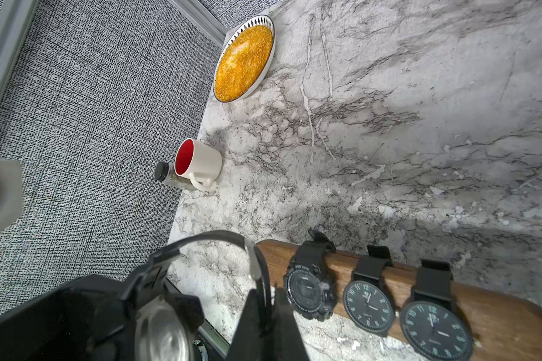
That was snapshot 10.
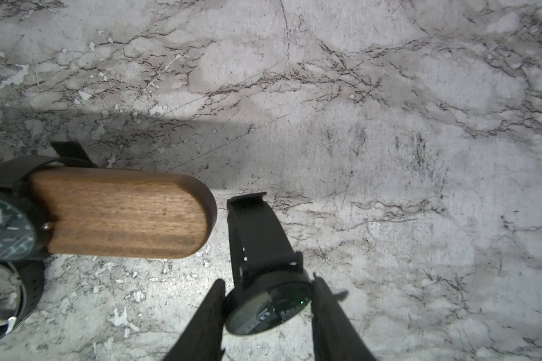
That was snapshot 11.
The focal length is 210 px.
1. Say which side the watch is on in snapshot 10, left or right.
Right
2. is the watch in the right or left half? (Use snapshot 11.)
Left
